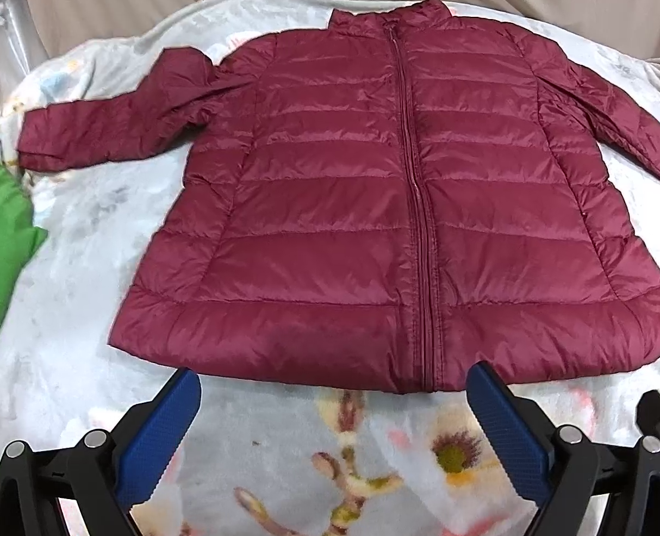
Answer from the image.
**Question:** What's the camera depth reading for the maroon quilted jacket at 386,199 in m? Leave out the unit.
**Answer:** 0.29

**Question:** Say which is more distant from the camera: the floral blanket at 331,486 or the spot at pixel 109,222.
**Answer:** spot at pixel 109,222

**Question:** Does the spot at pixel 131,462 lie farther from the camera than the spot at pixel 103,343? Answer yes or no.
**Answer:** No

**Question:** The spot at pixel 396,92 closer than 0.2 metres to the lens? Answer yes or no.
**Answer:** No

